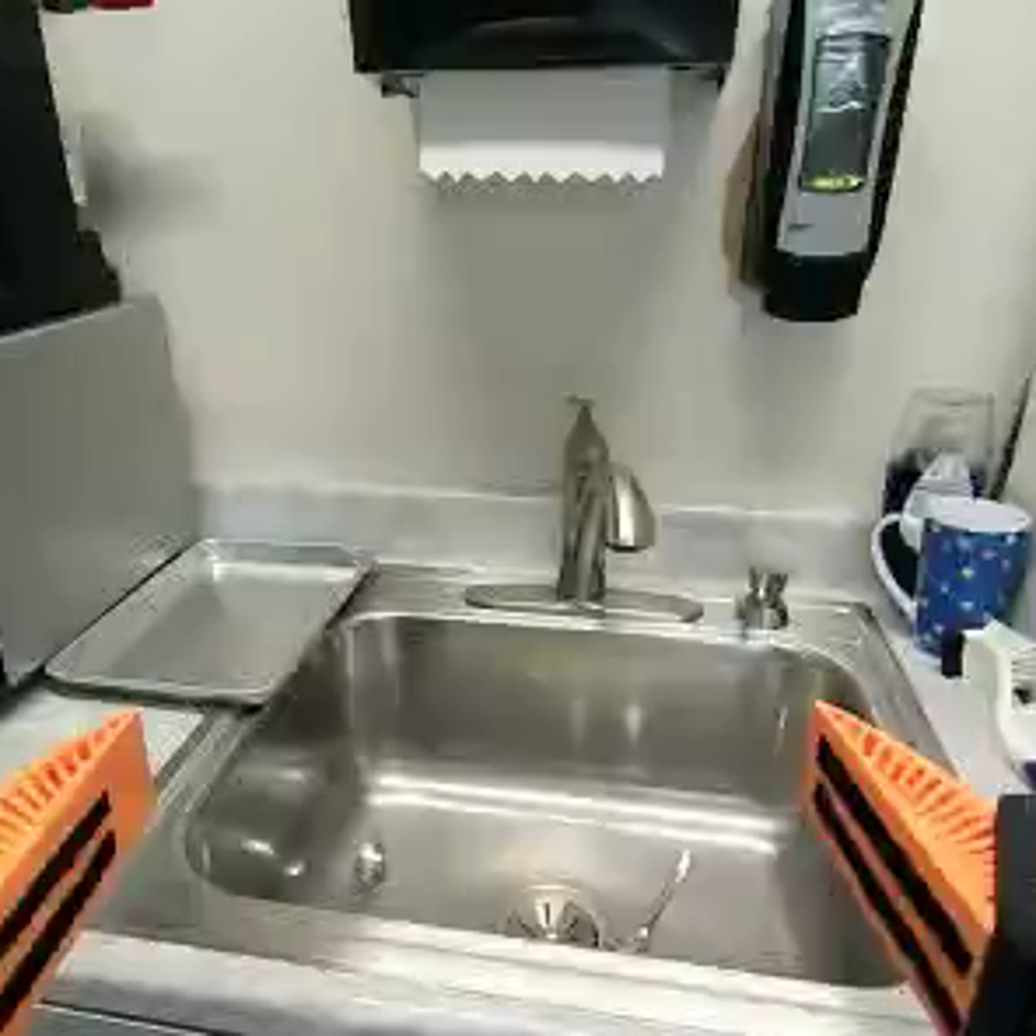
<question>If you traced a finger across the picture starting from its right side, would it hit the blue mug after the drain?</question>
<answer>No</answer>
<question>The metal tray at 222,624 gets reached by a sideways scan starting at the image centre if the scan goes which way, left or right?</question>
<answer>Left</answer>
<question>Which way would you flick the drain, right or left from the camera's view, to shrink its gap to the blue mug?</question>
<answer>Right</answer>
